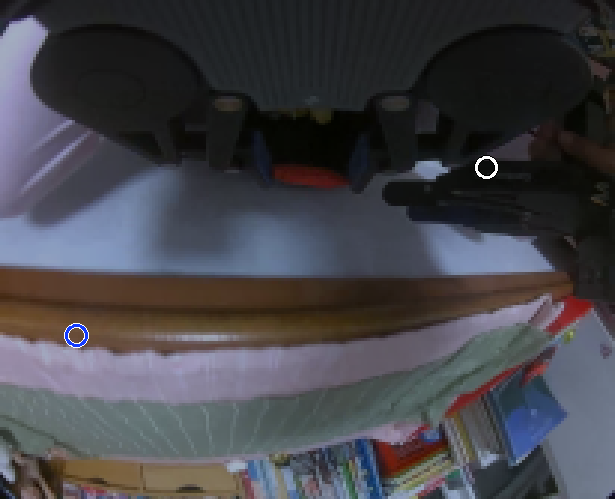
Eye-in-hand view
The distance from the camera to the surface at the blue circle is 12.6 cm.
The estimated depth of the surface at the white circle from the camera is 13.5 cm.
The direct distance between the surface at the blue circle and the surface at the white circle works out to 26.3 cm.
